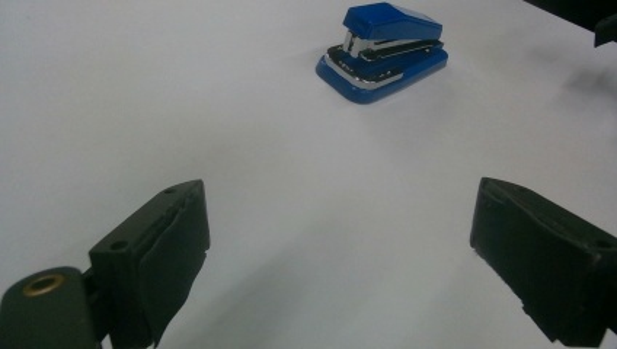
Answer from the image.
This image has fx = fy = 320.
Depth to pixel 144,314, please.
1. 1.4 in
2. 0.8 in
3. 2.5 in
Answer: 3. 2.5 in
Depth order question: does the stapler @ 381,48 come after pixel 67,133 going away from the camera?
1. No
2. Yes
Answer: 2. Yes
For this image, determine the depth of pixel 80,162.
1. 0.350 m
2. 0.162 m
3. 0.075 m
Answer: 2. 0.162 m
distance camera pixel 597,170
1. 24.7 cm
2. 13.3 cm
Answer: 1. 24.7 cm
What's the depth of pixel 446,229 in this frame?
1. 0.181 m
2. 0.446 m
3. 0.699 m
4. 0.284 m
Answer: 1. 0.181 m
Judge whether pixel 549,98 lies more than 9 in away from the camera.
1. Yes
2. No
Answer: 1. Yes
